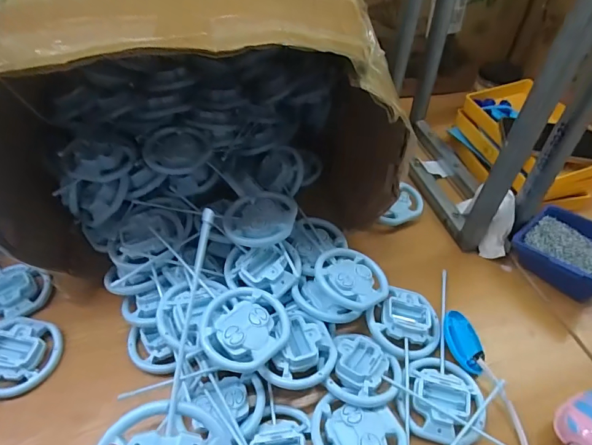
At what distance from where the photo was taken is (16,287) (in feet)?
1.93

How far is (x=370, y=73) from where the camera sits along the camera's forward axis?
44.4 centimetres

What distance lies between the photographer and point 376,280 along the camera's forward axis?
56.8cm

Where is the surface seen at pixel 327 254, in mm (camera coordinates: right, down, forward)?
(44, 44, 570)

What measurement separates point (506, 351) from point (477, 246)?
0.16 metres

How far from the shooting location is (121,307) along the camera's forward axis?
57.1cm

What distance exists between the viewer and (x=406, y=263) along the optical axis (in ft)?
2.17

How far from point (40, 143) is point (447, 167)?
70.8 cm

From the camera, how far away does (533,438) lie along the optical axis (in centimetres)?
46.9

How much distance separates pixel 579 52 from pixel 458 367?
1.228 feet

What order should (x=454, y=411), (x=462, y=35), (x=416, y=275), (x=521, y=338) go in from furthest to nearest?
(x=462, y=35) → (x=416, y=275) → (x=521, y=338) → (x=454, y=411)

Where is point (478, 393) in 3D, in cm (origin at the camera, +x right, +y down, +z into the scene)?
(21.6, 20.3, 48.3)

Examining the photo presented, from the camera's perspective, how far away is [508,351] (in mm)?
563

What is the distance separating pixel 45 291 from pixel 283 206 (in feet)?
1.23

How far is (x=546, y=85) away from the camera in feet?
1.44

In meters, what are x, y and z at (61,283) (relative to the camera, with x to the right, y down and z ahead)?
(-0.346, 0.090, 0.600)

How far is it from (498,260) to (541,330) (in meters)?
0.11

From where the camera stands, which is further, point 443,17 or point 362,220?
point 443,17

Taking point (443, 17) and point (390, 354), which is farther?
point (443, 17)

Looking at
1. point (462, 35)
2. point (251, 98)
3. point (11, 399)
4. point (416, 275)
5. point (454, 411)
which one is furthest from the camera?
point (462, 35)

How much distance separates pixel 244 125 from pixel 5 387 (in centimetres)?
50.2

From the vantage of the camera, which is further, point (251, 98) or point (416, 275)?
point (251, 98)

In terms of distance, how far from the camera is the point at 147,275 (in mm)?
570
